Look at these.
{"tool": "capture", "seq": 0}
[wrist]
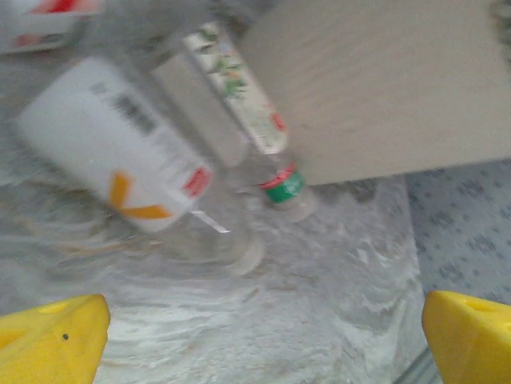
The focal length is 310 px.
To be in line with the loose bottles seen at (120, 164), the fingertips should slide eight centimetres left.
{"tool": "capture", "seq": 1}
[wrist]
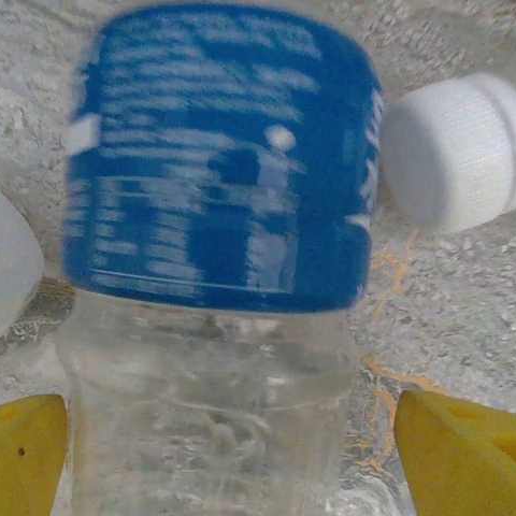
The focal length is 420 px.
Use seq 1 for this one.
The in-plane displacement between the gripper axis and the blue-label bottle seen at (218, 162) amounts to zero centimetres left and six centimetres up.
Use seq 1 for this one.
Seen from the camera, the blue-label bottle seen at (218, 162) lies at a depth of six centimetres.
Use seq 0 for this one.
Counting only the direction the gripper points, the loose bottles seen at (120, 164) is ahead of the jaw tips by ten centimetres.
